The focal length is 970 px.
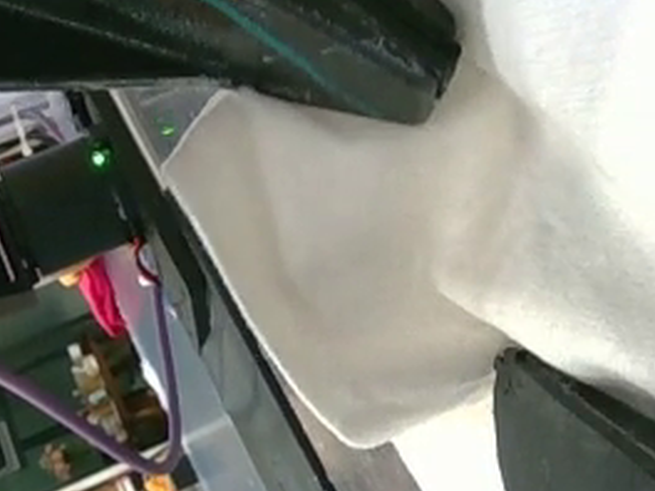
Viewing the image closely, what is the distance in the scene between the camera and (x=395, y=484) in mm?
273

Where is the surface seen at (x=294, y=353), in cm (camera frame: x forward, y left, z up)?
(13.8, 0.5, -1.5)

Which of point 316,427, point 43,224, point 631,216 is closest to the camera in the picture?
point 631,216

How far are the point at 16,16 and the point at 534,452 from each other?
0.297 feet

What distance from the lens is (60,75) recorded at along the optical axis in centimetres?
12.5

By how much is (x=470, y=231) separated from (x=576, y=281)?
0.01m

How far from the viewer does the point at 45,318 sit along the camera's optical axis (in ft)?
18.50

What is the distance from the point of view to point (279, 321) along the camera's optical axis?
0.14m

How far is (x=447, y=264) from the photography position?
0.434 ft

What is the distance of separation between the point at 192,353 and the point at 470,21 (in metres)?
0.50

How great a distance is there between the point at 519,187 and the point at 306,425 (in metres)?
0.25

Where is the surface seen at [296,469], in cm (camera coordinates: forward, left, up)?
(40.7, 1.4, -9.4)

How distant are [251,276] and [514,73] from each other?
44 mm

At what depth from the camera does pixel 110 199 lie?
48.4 cm

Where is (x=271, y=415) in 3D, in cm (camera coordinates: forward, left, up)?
(40.8, 2.4, -7.1)

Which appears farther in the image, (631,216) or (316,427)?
(316,427)

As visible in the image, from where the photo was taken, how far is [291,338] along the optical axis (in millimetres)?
137

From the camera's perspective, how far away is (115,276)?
907 millimetres

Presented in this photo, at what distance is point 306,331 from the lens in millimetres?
137

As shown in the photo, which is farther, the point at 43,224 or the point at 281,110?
the point at 43,224

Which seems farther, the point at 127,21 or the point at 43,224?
the point at 43,224

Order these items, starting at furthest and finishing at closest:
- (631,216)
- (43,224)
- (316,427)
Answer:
(43,224) > (316,427) > (631,216)
